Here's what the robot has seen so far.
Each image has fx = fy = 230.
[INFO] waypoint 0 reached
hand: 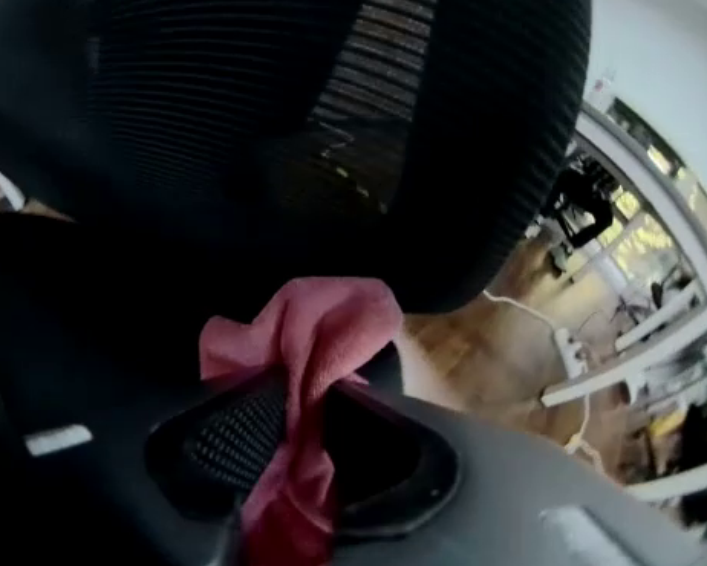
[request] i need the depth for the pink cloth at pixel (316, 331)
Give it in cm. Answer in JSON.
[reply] {"value_cm": 10.9}
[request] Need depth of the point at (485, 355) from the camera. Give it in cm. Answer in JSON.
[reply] {"value_cm": 82.8}
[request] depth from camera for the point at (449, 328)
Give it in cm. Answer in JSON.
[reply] {"value_cm": 83.9}
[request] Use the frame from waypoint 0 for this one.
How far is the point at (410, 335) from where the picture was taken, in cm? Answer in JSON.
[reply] {"value_cm": 77.5}
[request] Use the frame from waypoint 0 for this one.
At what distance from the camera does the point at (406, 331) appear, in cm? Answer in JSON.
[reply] {"value_cm": 77.7}
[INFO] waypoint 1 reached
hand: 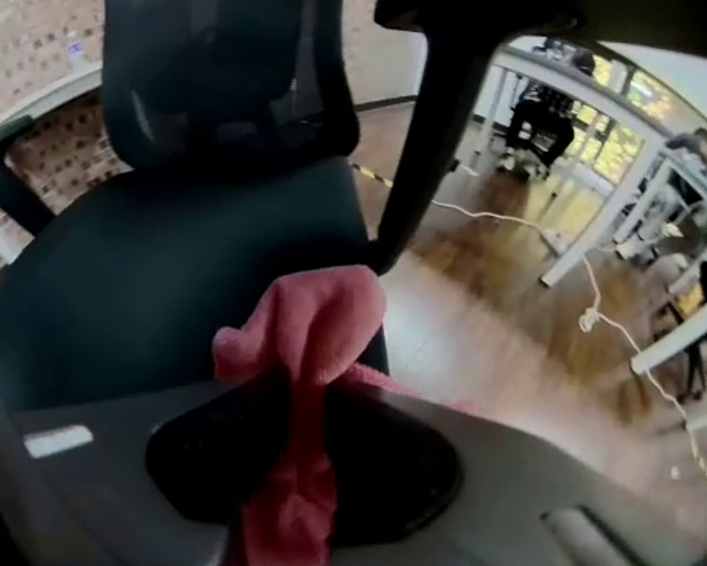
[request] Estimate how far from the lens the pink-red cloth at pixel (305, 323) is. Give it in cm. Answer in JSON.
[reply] {"value_cm": 11.1}
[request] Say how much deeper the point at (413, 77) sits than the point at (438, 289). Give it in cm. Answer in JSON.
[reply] {"value_cm": 140.8}
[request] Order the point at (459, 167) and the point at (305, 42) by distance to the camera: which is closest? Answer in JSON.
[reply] {"value": "point at (305, 42)"}
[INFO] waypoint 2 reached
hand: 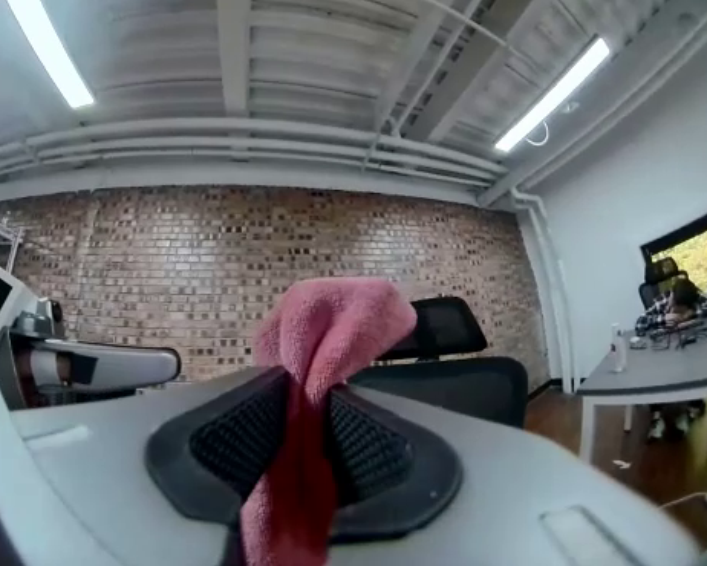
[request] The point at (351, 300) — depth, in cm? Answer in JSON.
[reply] {"value_cm": 11.8}
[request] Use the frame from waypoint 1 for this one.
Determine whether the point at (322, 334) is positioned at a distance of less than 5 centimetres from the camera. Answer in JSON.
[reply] {"value": false}
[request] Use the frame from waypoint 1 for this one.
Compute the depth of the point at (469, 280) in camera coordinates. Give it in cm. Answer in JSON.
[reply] {"value_cm": 89.4}
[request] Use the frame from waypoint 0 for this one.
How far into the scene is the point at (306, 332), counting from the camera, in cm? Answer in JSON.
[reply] {"value_cm": 10.8}
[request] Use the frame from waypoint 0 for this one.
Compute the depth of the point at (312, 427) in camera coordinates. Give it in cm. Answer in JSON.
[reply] {"value_cm": 10.3}
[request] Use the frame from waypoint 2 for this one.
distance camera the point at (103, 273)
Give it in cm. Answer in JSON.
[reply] {"value_cm": 109.4}
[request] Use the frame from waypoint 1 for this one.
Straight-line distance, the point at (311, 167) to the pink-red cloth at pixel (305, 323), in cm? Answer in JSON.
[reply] {"value_cm": 28.1}
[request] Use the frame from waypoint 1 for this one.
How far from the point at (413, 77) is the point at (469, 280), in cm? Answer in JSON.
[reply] {"value_cm": 290.0}
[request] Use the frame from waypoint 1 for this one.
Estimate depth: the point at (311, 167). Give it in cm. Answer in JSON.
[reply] {"value_cm": 31.3}
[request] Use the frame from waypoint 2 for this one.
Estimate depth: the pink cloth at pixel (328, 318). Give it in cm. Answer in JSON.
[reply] {"value_cm": 11.4}
